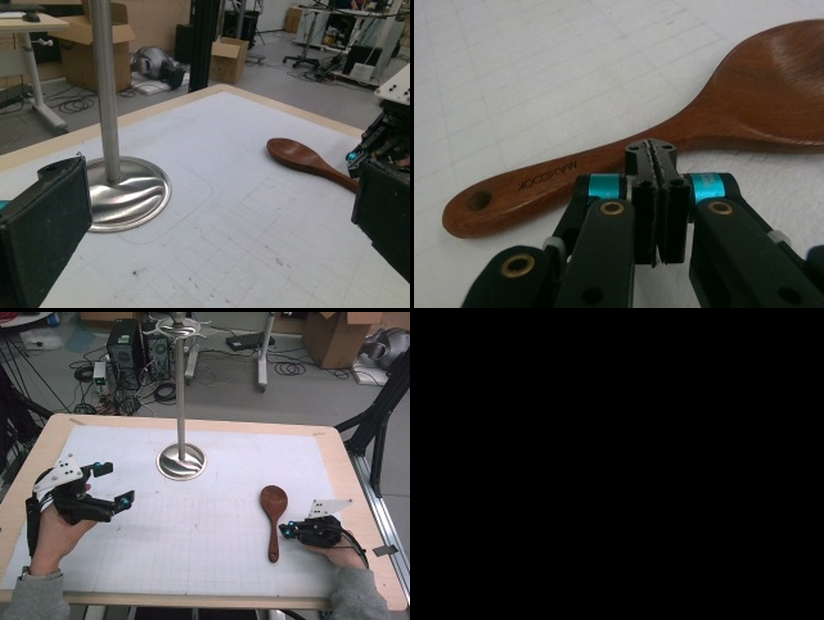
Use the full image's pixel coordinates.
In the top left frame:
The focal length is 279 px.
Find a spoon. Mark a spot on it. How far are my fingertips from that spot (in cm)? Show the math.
Where the fingertips would meet: at (217, 172), depth ≈ 11.4 cm
Spoon: at (305, 159), depth ≈ 44.2 cm
Forward = object depth - fingertip depth = 44.2 - 11.4 = 32.8 cm
Right of the fingertips ≈ 16.8 cm
Down from the fingertips ≈ 0.1 cm
Distance = sqrt(forward^2 + right^2 + down^2) = sqrt(32.8^2 + 16.8^2 + 0.1^2) = 36.9 cm
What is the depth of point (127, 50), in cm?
218.0
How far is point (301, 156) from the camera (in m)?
0.45
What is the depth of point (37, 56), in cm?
221.0
